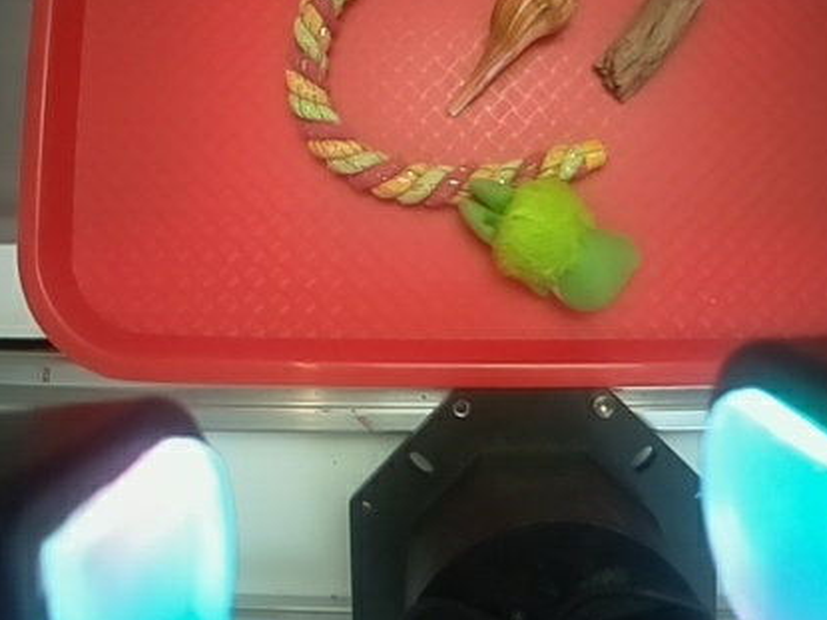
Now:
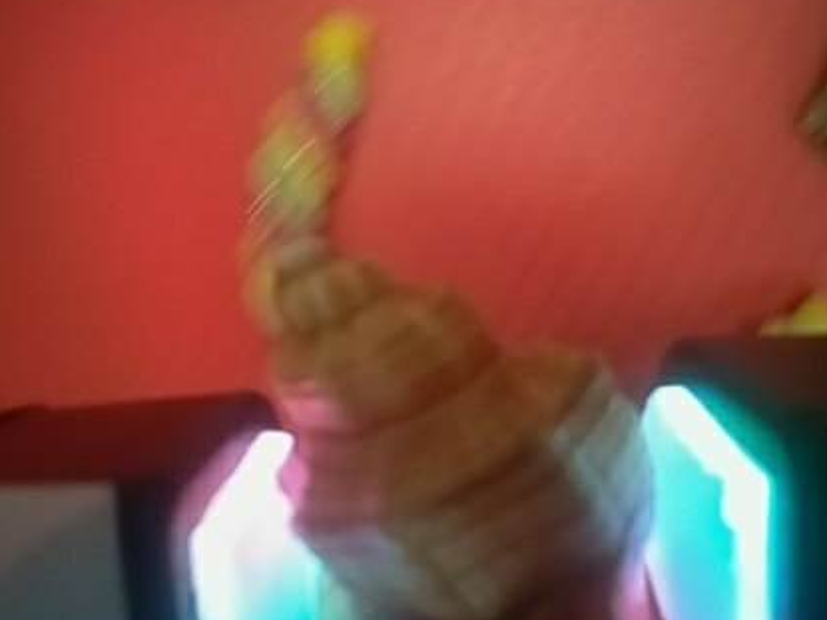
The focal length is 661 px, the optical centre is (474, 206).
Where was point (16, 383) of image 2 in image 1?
[109, 51]
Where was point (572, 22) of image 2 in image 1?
out of view
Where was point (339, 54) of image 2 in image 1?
out of view
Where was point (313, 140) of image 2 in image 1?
out of view
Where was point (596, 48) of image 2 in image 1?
out of view
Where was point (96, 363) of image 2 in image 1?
[168, 54]
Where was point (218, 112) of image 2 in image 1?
out of view
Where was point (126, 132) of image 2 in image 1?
out of view
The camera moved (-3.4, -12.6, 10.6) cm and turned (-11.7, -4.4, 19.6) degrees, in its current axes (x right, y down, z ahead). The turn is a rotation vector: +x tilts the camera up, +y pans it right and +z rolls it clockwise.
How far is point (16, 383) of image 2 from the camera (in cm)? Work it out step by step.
In image 1: (109, 51)
Lens distortion: too large to triangulate
Depth ≈ 18.7 cm
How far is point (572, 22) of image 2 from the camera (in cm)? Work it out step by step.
In image 1: out of view, so can't triangulate
Depth ≈ 16.2 cm
